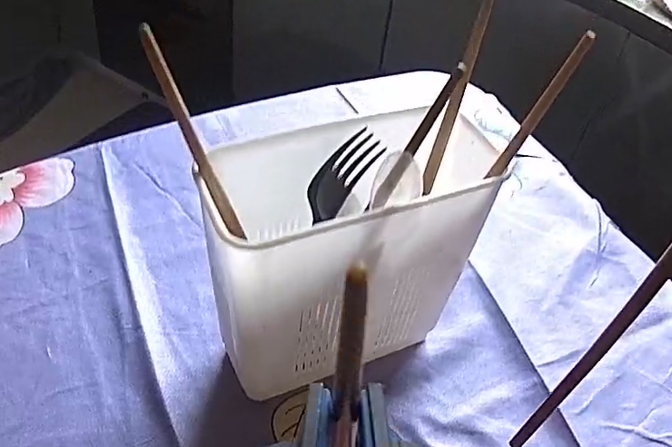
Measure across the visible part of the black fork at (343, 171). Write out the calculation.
Real size: about 5.1 cm
Opposite edges: (312, 212), (372, 134)
Apparent size = sqrt((372 - 312)^2 + (212 - 134)^2) = 98 px
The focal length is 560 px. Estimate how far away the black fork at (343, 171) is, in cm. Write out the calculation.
Depth = focal length * real size / apparent size = 560 * 5.1 / 98 = 29.1 cm
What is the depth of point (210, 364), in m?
0.349
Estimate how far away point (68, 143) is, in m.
1.512
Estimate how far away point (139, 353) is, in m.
0.347
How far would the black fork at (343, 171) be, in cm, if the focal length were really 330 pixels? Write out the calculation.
Depth = focal length * real size / apparent size = 330 * 5.1 / 98 = 17.2 cm
